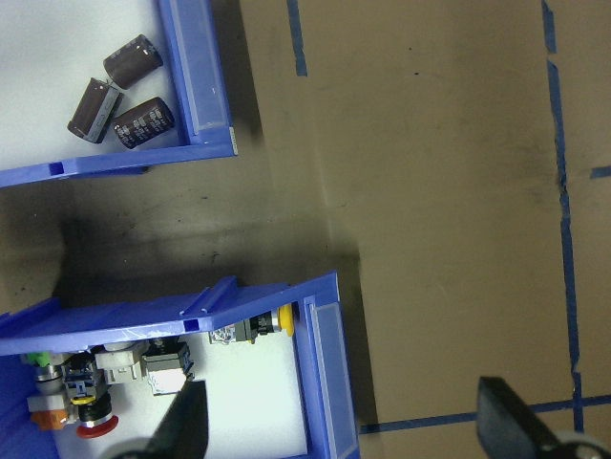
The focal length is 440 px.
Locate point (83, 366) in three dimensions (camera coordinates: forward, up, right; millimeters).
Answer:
(394, -123, -202)

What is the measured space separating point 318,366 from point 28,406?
10.61 inches

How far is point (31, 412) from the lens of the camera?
0.401m

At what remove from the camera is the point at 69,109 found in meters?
0.411

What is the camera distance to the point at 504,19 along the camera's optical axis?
407mm

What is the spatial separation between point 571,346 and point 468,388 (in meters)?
0.111

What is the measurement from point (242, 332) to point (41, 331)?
15.6 centimetres

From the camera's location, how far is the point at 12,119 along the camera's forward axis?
0.414m

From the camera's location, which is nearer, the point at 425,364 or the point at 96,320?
the point at 96,320

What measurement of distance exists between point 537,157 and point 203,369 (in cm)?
38.5

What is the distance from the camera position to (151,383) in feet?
1.329

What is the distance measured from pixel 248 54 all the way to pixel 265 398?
336 millimetres

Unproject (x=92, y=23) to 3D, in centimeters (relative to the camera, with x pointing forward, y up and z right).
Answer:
(39.8, 18.5, -19.6)

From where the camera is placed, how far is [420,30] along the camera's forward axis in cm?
41.0

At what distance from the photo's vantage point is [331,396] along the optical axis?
1.247 feet

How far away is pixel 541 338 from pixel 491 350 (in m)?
0.053

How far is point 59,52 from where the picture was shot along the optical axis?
0.403m

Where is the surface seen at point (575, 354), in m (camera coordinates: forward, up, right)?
(0.445, -0.127, 0.269)

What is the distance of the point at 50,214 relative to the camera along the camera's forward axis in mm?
445

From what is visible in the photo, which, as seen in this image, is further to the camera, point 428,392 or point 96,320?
point 428,392
